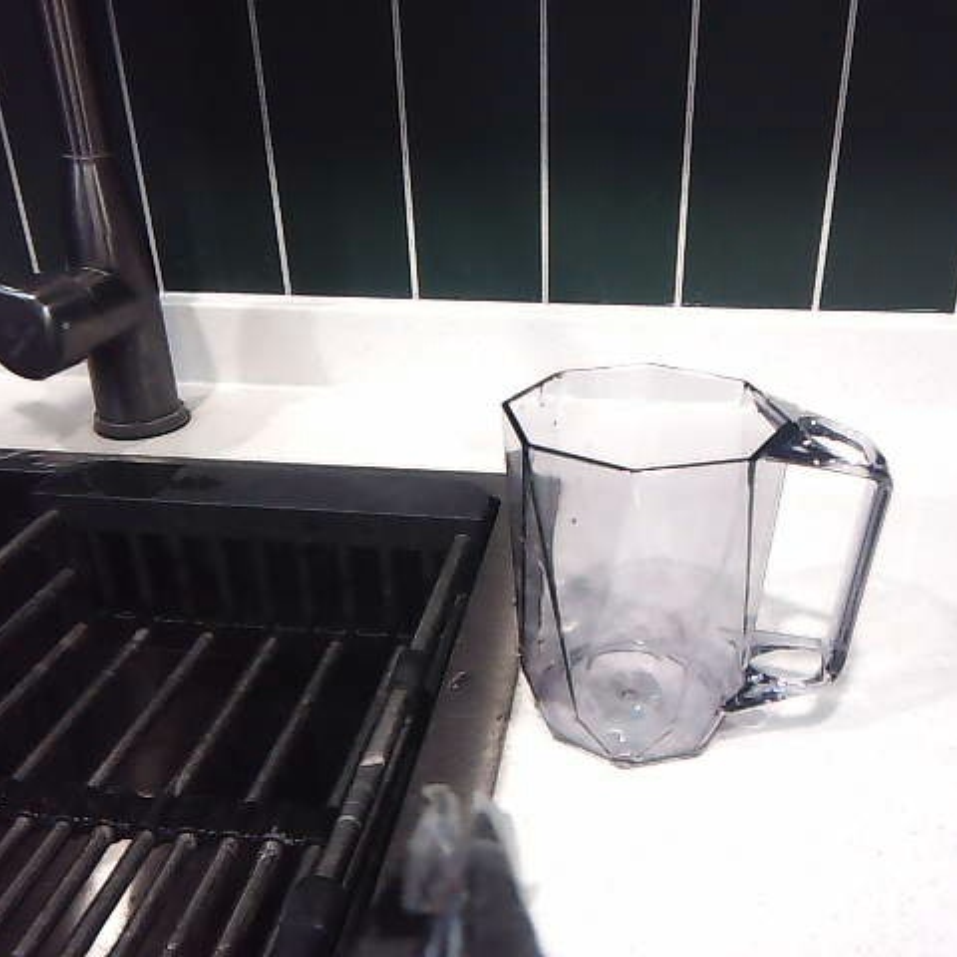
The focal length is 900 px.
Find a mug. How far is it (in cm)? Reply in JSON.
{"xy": [638, 553], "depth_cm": 23.3}
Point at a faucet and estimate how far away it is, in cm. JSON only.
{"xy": [98, 314], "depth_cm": 44.0}
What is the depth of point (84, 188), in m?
0.442
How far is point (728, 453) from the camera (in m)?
0.258
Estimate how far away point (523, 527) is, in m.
0.245
